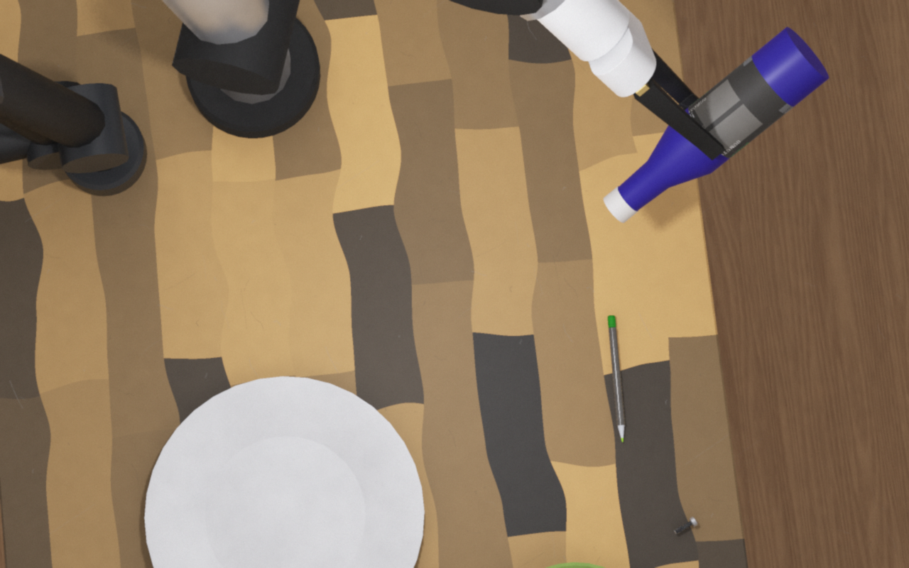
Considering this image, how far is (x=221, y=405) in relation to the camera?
2.383 m

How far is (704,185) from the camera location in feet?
10.548

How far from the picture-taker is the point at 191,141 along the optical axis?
244.5 cm

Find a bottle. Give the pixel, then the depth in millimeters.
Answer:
(726,119), 2256 millimeters

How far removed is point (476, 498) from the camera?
2.383 m

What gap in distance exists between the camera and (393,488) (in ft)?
7.782

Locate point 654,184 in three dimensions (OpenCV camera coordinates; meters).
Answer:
(0.183, -0.091, 2.300)

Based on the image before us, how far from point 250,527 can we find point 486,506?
22.5 cm

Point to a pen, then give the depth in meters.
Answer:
(616,374), 2.397 meters

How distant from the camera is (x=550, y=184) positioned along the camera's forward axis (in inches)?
95.99

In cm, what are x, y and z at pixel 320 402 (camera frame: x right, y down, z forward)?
(-12.7, 11.3, 238.5)

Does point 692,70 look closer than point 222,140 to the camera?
No

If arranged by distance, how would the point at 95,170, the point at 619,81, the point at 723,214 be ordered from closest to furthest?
the point at 619,81 → the point at 95,170 → the point at 723,214

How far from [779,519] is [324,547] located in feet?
3.064

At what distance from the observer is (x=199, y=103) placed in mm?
2417

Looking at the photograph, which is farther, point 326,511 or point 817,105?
point 817,105

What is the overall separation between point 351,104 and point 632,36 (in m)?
0.372

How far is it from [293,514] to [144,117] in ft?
1.364

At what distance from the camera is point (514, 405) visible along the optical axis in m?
2.399
